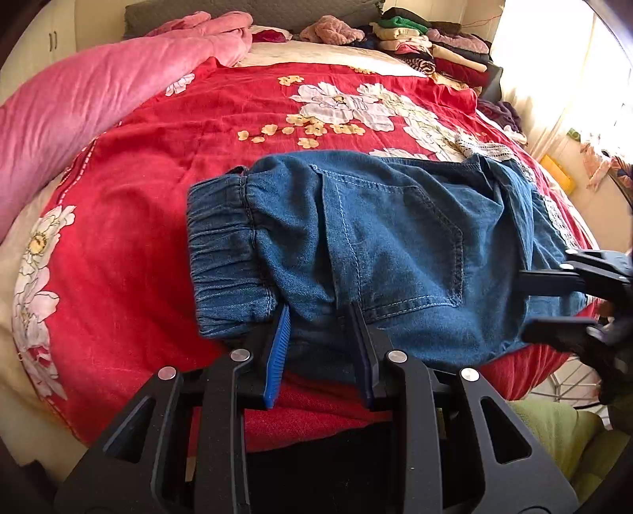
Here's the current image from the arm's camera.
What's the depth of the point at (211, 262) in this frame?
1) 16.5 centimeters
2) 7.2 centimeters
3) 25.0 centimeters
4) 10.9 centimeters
4
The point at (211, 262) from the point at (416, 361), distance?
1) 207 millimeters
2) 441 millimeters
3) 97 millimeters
3
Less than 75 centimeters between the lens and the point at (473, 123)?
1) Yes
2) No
1
